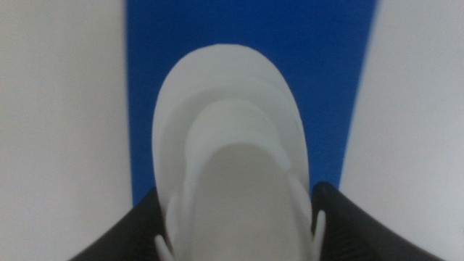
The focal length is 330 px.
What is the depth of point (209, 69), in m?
0.146
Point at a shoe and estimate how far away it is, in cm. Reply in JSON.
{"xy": [229, 144], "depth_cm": 13.8}
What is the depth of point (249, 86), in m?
0.146
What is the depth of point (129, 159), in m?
0.168
